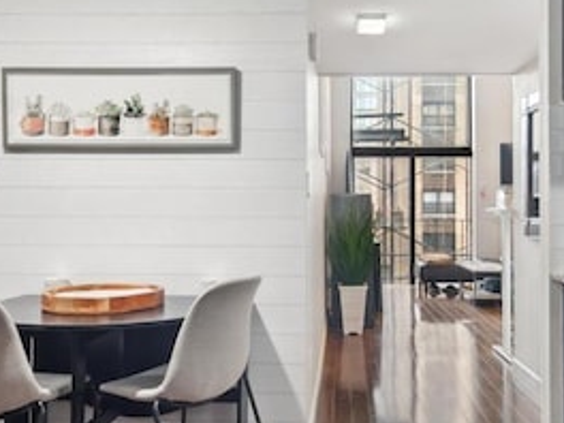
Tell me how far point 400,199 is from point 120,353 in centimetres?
702

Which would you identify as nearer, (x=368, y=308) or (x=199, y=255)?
(x=199, y=255)

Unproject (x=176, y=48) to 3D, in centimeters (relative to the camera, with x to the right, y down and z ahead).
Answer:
(-50, -79, 344)

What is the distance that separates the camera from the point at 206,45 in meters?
3.43

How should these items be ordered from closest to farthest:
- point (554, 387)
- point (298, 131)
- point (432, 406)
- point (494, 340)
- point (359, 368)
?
point (554, 387) → point (298, 131) → point (432, 406) → point (359, 368) → point (494, 340)

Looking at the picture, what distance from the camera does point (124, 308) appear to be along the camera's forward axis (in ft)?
9.22

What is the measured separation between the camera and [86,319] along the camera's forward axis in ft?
8.70

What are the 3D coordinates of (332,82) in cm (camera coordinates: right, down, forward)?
(63, -158, 859)

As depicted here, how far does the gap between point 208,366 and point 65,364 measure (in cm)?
99

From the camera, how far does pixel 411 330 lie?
6.82m

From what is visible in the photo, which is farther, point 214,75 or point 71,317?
point 214,75

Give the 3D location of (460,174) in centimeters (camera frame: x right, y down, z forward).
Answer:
(252, -52, 967)

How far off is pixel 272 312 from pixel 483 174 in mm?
6710

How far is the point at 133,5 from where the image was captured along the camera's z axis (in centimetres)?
346

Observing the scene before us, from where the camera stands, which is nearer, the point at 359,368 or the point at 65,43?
the point at 65,43

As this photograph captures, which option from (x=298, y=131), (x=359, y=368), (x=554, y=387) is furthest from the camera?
(x=359, y=368)

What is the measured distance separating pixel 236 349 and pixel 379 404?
1.76 metres

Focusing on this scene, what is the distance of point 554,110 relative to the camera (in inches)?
93.5

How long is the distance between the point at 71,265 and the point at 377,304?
456 cm

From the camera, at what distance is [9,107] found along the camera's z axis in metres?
3.48

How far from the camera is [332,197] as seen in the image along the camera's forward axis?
7097mm

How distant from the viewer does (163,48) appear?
11.3 feet

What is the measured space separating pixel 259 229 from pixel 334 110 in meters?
5.65
